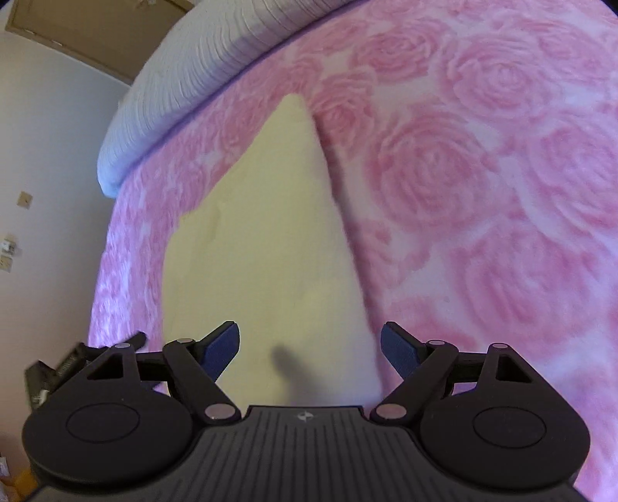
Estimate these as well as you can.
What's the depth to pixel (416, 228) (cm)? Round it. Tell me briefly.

The camera is 22 cm from pixel (416, 228).

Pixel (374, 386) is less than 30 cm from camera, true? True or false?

True

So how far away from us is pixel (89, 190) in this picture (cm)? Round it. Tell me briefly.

Pixel (89, 190) sits about 145 cm away.

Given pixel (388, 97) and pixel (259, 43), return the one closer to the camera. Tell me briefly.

That would be pixel (388, 97).

